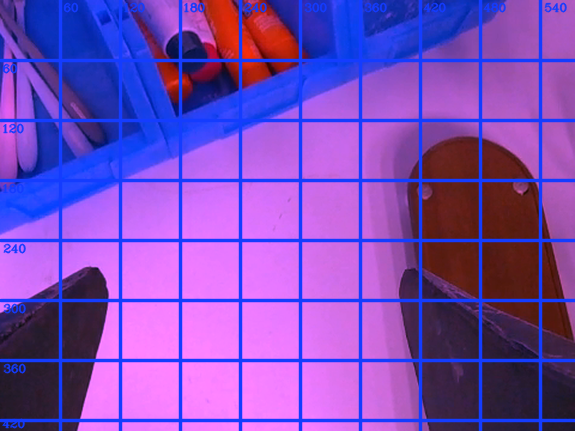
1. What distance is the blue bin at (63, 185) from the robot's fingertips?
24.6 cm
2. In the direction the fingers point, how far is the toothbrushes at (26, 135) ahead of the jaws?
23.0 cm
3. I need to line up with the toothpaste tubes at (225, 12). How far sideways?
2.3 cm to the left
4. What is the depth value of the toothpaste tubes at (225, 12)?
42.4 cm
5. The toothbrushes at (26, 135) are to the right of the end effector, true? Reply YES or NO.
NO
